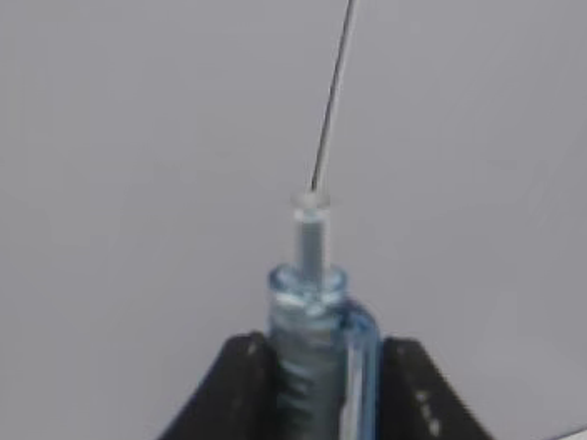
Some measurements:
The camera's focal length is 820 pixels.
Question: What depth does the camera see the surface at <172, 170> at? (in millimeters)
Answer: about 365 mm

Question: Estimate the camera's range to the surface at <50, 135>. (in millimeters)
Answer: about 327 mm

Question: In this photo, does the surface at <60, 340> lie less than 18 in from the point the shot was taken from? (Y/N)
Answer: Y

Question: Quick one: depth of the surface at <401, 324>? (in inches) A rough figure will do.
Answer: about 19 in

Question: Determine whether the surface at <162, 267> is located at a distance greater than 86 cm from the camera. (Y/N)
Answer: N

